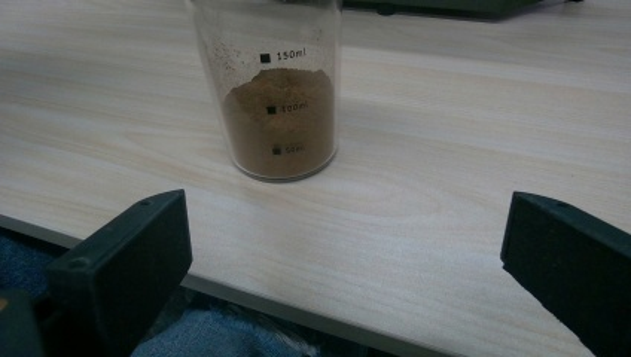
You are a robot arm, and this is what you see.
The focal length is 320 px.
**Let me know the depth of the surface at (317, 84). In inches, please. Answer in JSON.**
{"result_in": 6.1}

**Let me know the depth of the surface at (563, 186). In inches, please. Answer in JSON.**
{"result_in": 7.2}

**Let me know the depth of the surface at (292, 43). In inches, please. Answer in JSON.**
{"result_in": 5.5}

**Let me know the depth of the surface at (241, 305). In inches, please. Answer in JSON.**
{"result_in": 5.9}

